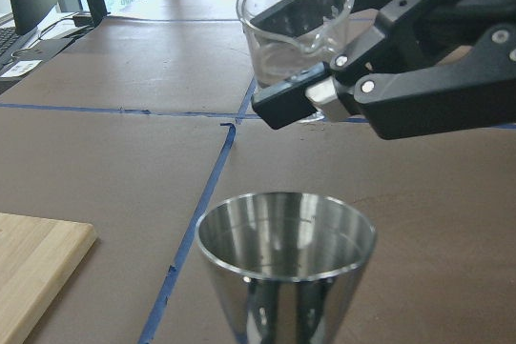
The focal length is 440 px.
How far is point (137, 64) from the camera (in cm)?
77.8
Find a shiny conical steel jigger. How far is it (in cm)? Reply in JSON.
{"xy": [288, 254], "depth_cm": 21.2}
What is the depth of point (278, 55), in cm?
20.5
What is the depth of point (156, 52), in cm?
81.6
